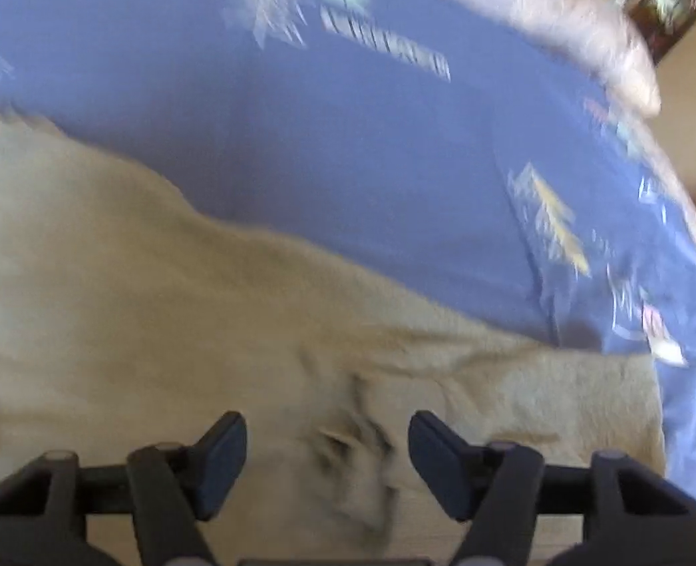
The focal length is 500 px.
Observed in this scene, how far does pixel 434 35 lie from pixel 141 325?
0.562m

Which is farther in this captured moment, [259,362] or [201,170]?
[201,170]

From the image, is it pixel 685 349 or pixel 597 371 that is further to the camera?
pixel 685 349

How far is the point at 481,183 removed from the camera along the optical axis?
0.420 m

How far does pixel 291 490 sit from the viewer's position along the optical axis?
19.7 cm

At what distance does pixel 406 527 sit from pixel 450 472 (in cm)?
12.6

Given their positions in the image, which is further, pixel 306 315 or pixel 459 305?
pixel 459 305

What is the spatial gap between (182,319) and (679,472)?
40.1 centimetres

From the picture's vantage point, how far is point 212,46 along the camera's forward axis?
1.194 feet

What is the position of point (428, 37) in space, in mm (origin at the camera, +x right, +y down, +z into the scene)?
(105, -318, 583)

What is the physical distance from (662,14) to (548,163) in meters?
3.420

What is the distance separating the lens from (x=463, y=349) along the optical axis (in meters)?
0.275

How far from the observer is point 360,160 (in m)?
0.357

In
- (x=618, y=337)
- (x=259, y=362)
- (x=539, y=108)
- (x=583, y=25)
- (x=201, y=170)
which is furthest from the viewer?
(x=583, y=25)

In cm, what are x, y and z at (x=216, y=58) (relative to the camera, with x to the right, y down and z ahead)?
(-10.3, -17.9, 35.6)

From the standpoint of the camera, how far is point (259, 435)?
0.205 meters

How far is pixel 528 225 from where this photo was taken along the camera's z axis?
41.7 centimetres

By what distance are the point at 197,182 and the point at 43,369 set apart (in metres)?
0.142

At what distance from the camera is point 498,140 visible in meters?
0.492

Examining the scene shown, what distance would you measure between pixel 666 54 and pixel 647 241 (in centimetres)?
190.0

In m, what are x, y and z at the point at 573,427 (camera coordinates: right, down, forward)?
(0.141, 0.088, 0.276)

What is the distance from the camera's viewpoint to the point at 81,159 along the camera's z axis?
24.4cm

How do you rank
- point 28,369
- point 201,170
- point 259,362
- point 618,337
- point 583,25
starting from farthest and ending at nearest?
point 583,25 > point 618,337 > point 201,170 > point 259,362 > point 28,369
